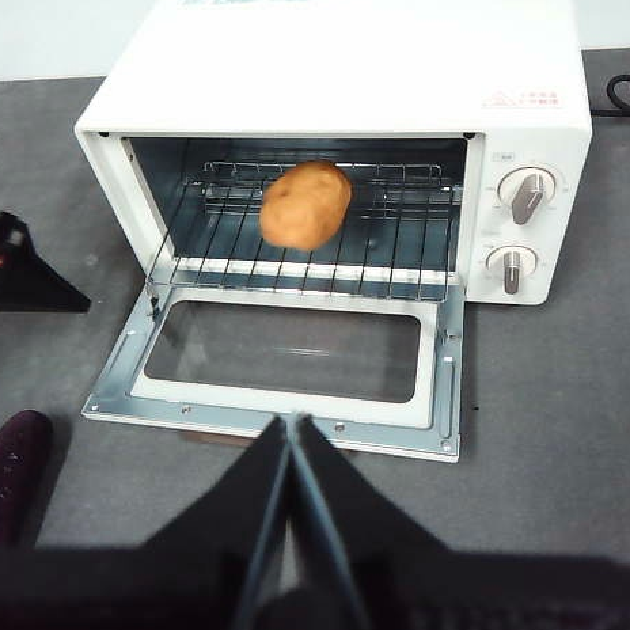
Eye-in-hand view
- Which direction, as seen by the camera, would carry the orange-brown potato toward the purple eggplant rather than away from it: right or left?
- Left.
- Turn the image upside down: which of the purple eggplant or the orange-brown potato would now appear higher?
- The purple eggplant.
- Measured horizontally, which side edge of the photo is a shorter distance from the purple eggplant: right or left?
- Left.
